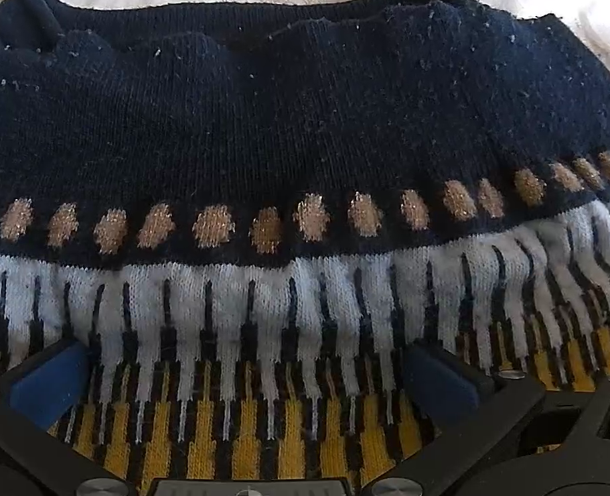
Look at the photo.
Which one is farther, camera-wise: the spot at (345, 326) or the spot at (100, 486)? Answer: The spot at (345, 326).
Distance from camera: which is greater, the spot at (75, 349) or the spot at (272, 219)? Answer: The spot at (272, 219).
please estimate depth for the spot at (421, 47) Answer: 6.5 inches.
